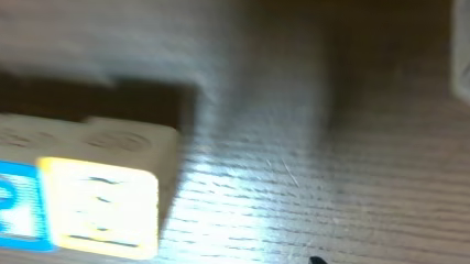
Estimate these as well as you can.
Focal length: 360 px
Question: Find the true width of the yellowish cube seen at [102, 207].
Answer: 3.1 cm.

